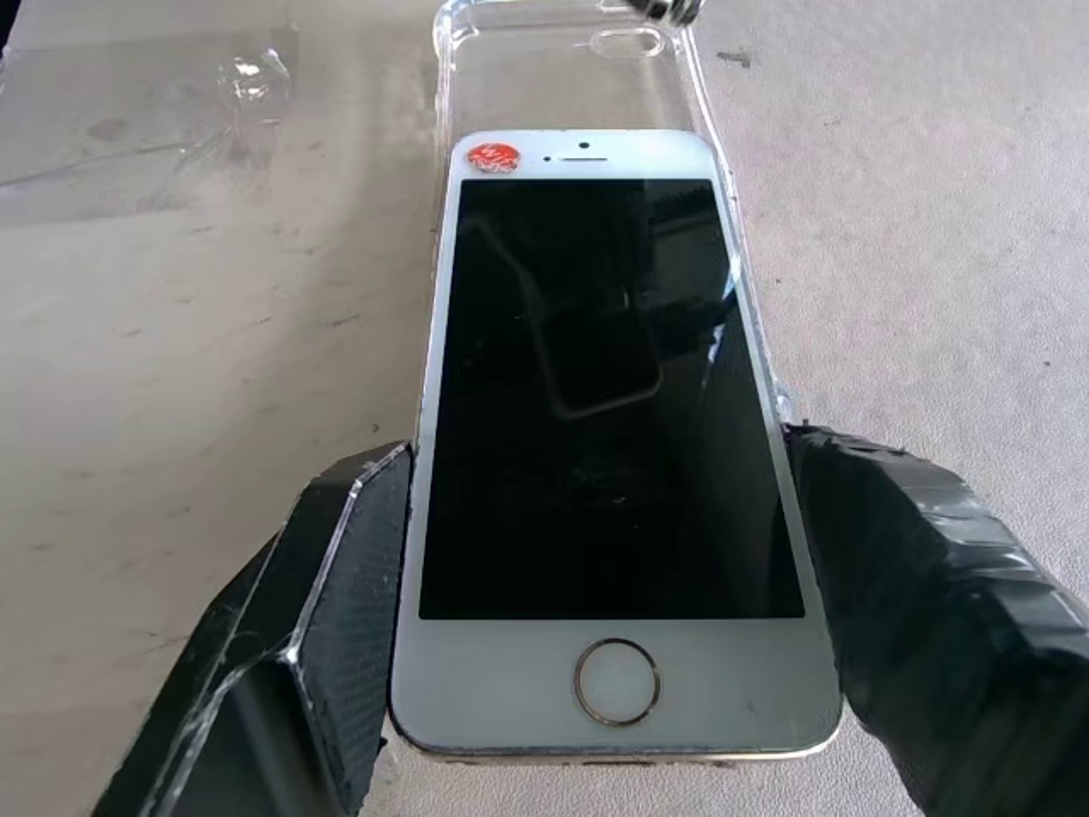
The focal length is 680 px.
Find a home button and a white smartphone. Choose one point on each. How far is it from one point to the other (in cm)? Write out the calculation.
Home button: at (618, 679), depth: about 8.3 cm
White smartphone: at (610, 599), depth: about 8.8 cm
Gap in the image plane: about 0.9 cm
Depth gap = 8.8 - 8.3 = 0.5 cm
Straight-line distance = sqrt(gap in the image plane^2 + depth gap^2) = sqrt(0.9^2 + 0.5^2) = 1.0 cm
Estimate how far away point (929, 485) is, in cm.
7.4
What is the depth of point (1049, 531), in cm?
11.7
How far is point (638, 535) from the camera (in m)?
0.093
